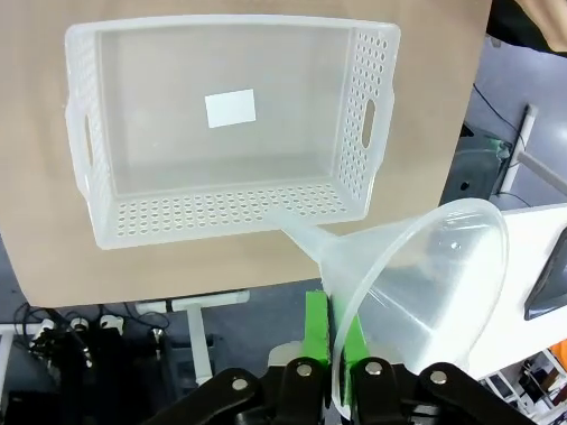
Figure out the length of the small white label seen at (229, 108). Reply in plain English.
I'd guess 4.9 centimeters.
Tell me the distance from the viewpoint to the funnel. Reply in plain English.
About 18.1 centimeters.
